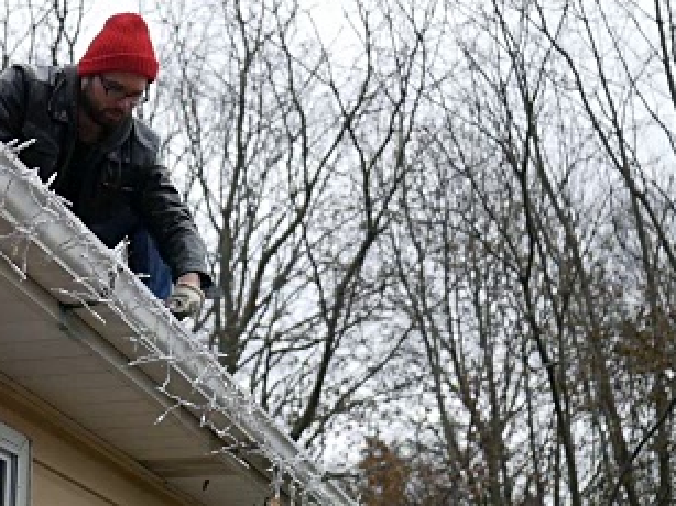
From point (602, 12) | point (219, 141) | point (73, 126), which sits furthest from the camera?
point (219, 141)

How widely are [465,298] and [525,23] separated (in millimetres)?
4922

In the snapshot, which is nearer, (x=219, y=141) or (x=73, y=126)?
(x=73, y=126)

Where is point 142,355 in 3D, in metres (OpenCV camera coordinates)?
(-0.54, 0.28, 3.72)

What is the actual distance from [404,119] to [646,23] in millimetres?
2596

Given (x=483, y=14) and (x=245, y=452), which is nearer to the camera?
(x=245, y=452)

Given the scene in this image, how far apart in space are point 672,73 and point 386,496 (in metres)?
6.17

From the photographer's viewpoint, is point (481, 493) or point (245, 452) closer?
point (245, 452)

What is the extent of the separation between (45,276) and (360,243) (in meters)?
10.4

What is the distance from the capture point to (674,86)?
36.2 feet

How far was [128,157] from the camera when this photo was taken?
416 centimetres

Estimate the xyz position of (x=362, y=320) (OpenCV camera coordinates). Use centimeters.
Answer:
(24, 69, 1401)

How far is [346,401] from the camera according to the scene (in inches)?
555

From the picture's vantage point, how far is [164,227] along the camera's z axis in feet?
14.1

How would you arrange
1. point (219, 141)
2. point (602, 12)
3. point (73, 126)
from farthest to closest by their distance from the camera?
1. point (219, 141)
2. point (602, 12)
3. point (73, 126)

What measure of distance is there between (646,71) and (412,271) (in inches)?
180

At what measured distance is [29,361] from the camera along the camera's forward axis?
12.3 ft

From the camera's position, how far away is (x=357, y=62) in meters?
12.7

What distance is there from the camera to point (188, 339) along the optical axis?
3.76 m

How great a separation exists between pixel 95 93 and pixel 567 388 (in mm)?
9543

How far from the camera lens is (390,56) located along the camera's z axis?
41.1 feet

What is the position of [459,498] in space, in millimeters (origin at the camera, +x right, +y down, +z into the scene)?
(1305, 2662, 14944)

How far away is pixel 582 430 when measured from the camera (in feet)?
45.7
